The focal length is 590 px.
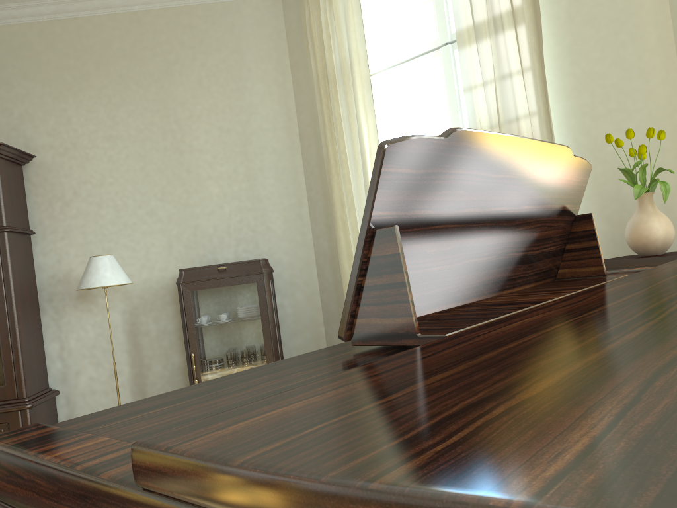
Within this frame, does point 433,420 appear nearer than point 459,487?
No

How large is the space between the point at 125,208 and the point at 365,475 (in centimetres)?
476

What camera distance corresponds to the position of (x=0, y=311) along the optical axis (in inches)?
162

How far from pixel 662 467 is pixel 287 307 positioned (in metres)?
4.53

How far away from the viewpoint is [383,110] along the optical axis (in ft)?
14.9

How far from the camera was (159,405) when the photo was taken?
0.58 meters

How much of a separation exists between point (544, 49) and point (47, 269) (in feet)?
12.8

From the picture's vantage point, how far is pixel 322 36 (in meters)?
4.29

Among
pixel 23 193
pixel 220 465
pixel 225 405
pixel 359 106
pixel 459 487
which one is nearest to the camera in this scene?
pixel 459 487

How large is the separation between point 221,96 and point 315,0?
1059mm

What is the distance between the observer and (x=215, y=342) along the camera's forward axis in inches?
162

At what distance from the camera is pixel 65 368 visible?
460cm

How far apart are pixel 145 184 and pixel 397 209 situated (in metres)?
4.25

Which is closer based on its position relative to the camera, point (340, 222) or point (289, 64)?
point (340, 222)

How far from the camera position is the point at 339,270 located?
4.55 m

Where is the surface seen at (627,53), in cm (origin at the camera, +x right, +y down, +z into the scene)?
(151, -105, 307)

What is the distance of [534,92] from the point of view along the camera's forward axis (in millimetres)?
3248

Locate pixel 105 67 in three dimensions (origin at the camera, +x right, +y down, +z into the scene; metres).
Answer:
(-1.86, -1.49, 4.67)

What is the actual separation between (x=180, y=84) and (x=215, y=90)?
277 millimetres

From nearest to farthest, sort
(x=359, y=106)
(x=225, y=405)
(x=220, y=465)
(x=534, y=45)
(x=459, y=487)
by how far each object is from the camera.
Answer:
(x=459, y=487)
(x=220, y=465)
(x=225, y=405)
(x=534, y=45)
(x=359, y=106)

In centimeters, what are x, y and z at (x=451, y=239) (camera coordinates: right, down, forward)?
(17, -2, 89)

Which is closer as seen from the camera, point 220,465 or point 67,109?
point 220,465

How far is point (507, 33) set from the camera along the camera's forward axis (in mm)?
3294
